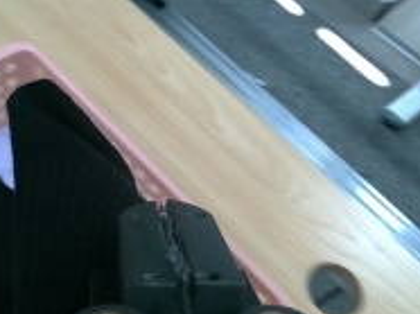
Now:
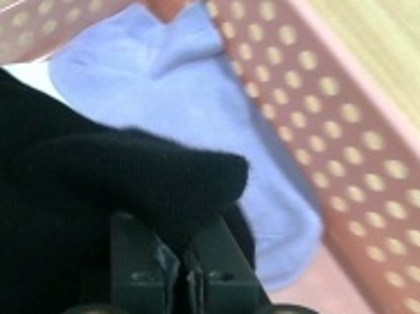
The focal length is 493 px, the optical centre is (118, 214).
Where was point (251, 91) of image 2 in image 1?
hidden
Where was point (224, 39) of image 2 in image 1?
hidden
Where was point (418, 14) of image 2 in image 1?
[201, 110]
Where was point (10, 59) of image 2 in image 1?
out of view
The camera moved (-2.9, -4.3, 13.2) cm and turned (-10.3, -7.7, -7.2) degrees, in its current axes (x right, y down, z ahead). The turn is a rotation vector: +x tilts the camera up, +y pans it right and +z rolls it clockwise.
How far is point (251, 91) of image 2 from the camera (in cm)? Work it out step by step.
In image 1: hidden, so can't triangulate
Depth by eye ≈ 26.1 cm
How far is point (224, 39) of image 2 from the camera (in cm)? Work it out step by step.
In image 1: hidden, so can't triangulate
Depth by eye ≈ 25.9 cm
